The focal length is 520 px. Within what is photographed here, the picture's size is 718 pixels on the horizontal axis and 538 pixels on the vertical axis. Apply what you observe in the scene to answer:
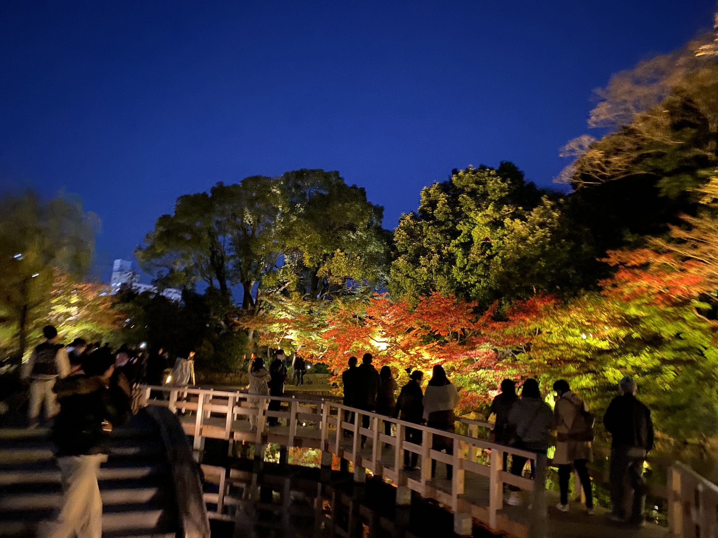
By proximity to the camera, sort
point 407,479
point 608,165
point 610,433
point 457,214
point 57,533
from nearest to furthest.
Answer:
point 57,533 → point 407,479 → point 610,433 → point 608,165 → point 457,214

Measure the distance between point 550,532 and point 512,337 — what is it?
6939 mm

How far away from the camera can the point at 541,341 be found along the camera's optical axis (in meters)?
10.7

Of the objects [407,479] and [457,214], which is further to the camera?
[457,214]

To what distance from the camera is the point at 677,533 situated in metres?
5.43

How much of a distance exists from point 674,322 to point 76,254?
53.9 ft

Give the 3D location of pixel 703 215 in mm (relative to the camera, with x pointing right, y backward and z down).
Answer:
(6572, -9984, -1014)

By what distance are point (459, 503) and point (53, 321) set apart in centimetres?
1338

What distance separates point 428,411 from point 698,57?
8310mm

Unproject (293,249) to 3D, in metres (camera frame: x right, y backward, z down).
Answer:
(-2.91, -23.34, -0.86)

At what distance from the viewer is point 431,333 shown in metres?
18.1

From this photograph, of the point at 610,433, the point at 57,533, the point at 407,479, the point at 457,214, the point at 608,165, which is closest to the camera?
the point at 57,533

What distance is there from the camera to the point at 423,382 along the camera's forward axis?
46.9ft

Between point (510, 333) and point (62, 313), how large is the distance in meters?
12.9

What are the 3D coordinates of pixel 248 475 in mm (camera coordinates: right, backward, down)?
(-2318, -10969, 4322)

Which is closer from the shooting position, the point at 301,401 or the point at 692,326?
the point at 692,326

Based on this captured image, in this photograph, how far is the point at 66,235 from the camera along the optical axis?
16516 mm

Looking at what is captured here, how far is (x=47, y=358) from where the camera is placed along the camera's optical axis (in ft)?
23.9

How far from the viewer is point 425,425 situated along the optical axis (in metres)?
7.57

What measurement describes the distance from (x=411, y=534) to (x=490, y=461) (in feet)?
6.81

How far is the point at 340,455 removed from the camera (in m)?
9.98

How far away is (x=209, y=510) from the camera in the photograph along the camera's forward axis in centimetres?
855
